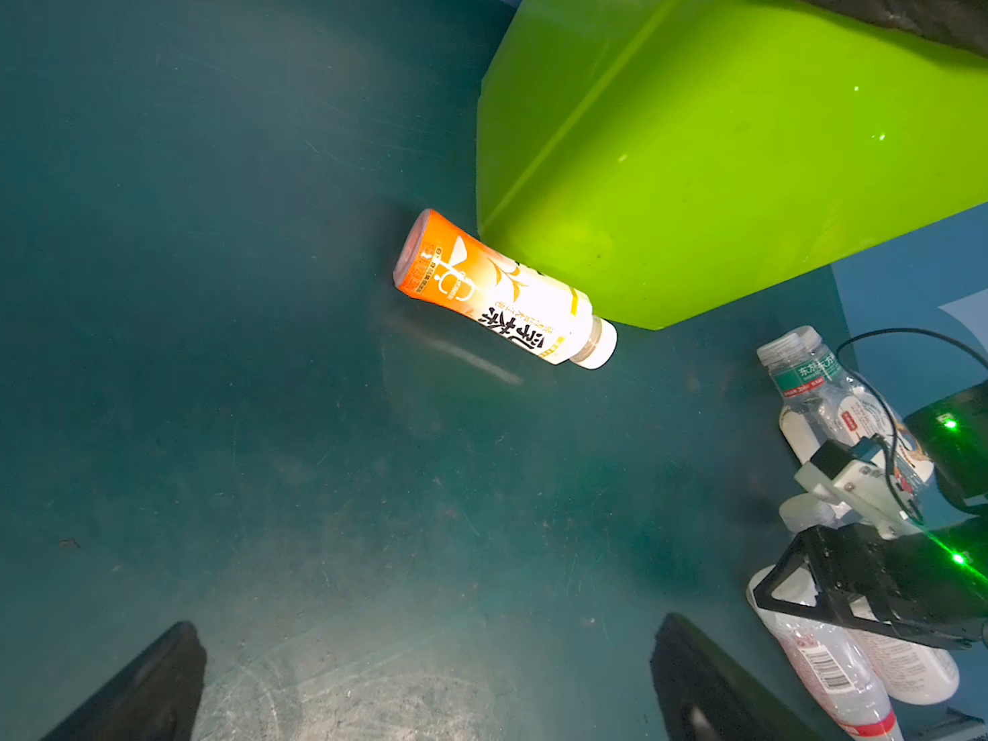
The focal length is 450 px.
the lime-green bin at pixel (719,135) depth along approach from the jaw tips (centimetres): 20.6
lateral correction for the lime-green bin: right
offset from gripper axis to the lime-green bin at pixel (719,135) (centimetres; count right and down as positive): 16.0, -8.5
